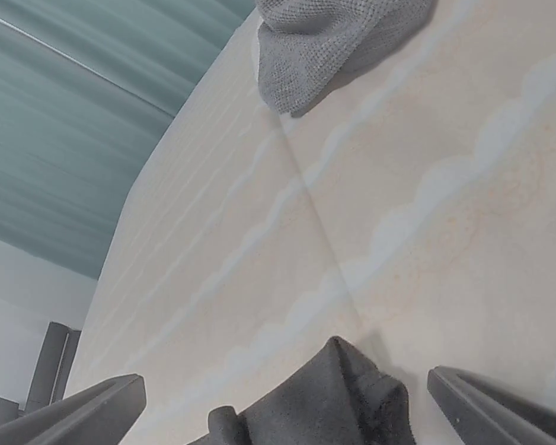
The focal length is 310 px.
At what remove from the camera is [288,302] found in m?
0.15

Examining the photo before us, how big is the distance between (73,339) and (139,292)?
2.24 metres

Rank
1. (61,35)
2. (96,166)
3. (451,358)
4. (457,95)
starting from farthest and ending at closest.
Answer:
(96,166) → (61,35) → (457,95) → (451,358)

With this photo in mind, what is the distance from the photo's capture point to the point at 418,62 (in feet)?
0.48

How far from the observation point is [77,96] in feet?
4.32

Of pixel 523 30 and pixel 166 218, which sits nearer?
pixel 523 30

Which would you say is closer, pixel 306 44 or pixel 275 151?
pixel 306 44

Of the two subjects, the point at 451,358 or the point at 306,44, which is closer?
the point at 451,358

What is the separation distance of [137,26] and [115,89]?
337mm

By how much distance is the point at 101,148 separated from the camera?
154.4 centimetres

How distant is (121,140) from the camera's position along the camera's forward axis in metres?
1.53

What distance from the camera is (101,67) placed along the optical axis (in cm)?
124.8

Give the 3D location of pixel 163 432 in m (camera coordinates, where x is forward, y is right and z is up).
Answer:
(0.194, -0.086, -0.156)

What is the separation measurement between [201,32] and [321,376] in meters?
1.47

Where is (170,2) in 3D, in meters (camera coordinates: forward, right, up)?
(1.100, -0.459, 0.937)

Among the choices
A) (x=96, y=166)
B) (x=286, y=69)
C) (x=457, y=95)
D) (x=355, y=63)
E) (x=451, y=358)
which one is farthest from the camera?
(x=96, y=166)

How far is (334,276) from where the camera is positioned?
13.4 centimetres

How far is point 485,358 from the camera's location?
0.235ft

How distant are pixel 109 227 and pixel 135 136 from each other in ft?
2.58

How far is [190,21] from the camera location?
1.17 metres

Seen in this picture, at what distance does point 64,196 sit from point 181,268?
6.373 feet

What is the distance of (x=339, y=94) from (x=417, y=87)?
0.222 ft

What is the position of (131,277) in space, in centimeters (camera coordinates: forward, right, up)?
(47.5, -24.2, -9.0)
